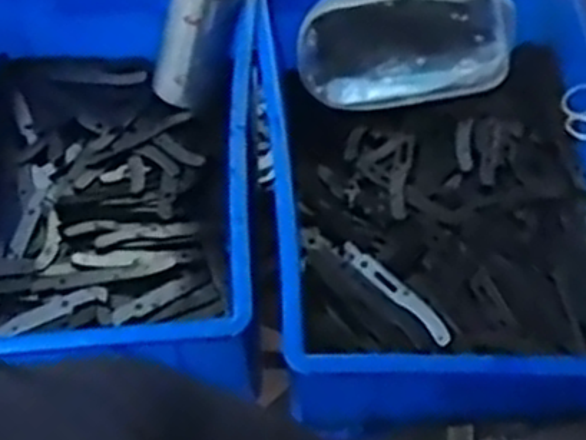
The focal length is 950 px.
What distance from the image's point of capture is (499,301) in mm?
802

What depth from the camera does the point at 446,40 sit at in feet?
2.82

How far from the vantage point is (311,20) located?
2.846 feet

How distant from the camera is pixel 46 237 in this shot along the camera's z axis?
84.6 cm

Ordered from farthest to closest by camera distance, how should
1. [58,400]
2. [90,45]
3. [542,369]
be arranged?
[90,45] > [542,369] > [58,400]

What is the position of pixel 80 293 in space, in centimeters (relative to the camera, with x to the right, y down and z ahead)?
(-17.9, 6.1, 80.8)

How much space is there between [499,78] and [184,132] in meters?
0.30

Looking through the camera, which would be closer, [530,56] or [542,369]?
[542,369]

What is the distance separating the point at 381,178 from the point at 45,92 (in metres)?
0.35

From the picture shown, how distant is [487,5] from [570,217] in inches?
7.94

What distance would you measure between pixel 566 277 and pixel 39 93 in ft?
1.75

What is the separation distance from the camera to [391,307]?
31.22 inches

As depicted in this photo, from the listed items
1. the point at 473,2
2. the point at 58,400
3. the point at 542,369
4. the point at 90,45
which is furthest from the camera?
the point at 90,45

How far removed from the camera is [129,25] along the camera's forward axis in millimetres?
943

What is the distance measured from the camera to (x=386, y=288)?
803 mm

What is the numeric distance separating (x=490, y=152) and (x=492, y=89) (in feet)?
0.21

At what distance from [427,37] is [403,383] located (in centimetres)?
34.1

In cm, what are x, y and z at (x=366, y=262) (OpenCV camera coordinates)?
(6.2, 3.6, 81.7)

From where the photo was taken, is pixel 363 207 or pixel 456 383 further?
pixel 363 207

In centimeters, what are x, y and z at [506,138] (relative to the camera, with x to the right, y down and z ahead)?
(19.8, -7.6, 87.8)

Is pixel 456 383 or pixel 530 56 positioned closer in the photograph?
pixel 456 383

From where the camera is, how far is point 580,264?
81.4cm

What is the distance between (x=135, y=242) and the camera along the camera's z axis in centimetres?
84.8
